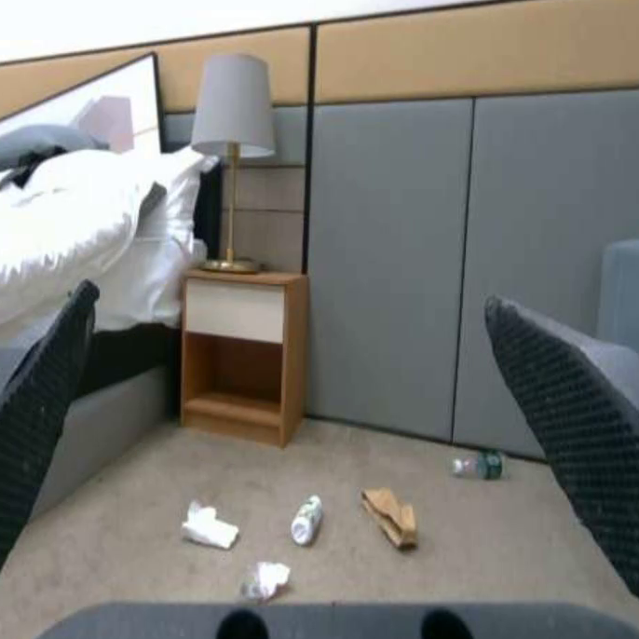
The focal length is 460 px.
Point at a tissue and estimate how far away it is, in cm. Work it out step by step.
Position in the image: (210, 526)
Edges: (185, 518), (238, 537)
Size in pixels = sqrt((238 - 185)^2 + (537 - 518)^2) = 56 px
True size: about 13.0 cm
Depth = focal length * true size / size in pixels = 460 * 13.0 / 56 = 106.8 cm
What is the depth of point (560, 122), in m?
1.358
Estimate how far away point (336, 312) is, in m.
1.645
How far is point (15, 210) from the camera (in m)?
1.032
